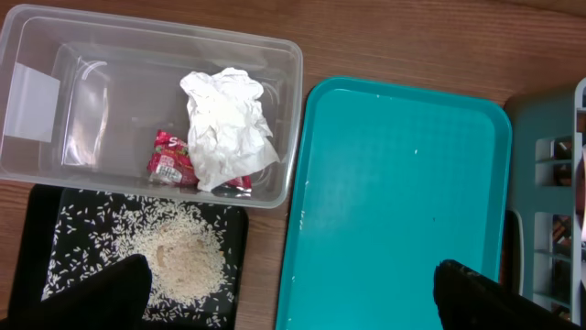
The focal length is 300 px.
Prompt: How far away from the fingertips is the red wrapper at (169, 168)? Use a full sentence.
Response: The distance from the fingertips to the red wrapper at (169, 168) is 32.4 cm.

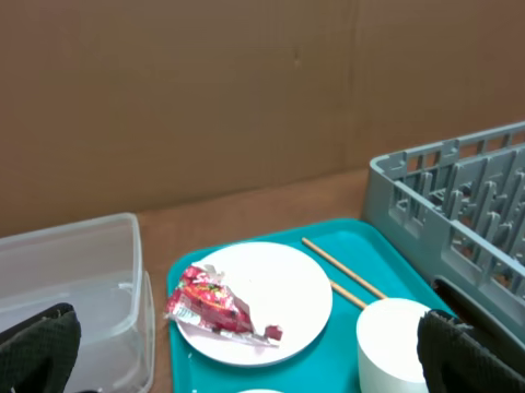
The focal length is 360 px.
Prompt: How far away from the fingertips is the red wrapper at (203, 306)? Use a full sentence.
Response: The distance from the fingertips to the red wrapper at (203, 306) is 31.0 cm.

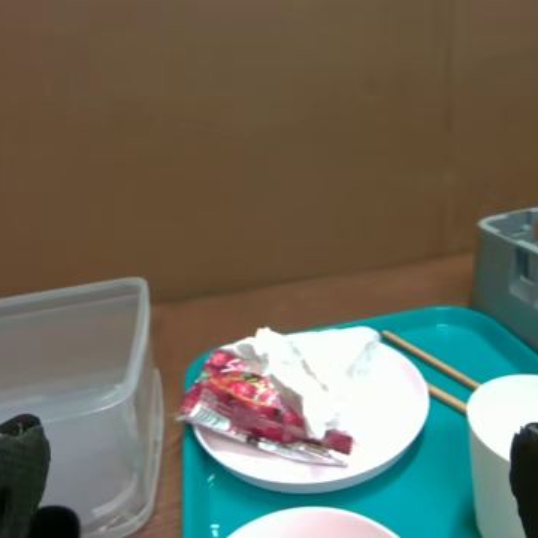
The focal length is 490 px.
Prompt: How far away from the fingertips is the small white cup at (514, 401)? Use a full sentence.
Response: The distance from the fingertips to the small white cup at (514, 401) is 22.2 cm.

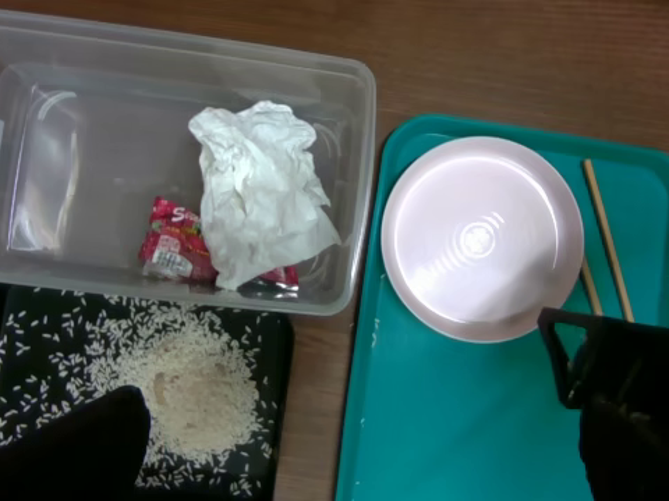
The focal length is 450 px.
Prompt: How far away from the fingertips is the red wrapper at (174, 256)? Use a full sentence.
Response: The distance from the fingertips to the red wrapper at (174, 256) is 32.4 cm.

